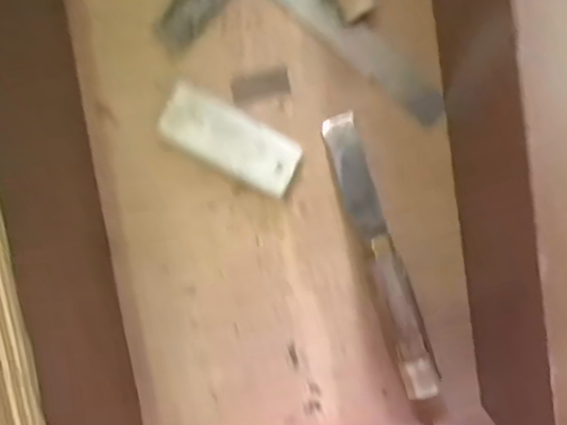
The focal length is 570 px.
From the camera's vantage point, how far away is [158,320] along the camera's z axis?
43.2 centimetres

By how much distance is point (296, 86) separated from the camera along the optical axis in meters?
0.42

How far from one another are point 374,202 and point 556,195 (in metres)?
0.16

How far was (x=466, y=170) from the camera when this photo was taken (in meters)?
0.42

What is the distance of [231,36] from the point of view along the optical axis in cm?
41.4

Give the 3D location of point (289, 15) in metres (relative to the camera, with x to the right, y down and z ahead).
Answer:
(0.004, -0.142, 0.416)

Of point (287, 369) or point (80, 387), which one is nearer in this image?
point (80, 387)

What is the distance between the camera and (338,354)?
17.54 inches

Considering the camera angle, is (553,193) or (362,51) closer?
(553,193)

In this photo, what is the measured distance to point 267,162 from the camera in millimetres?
407

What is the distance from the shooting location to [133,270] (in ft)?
1.38

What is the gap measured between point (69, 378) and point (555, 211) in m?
0.28

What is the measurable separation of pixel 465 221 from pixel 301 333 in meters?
0.15

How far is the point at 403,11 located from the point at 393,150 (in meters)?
0.10

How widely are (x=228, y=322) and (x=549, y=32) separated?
294 millimetres

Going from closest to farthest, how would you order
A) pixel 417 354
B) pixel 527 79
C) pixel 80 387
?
pixel 527 79 → pixel 80 387 → pixel 417 354

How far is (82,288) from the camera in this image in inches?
14.54

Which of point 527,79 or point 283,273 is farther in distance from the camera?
point 283,273

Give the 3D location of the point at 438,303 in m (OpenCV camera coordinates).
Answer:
(0.118, 0.069, 0.438)

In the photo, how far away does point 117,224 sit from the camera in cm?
41.6

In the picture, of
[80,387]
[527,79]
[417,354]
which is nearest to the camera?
[527,79]

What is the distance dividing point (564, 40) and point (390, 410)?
28.9 cm

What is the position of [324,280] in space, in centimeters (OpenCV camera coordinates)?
(3.2, 5.2, 43.9)
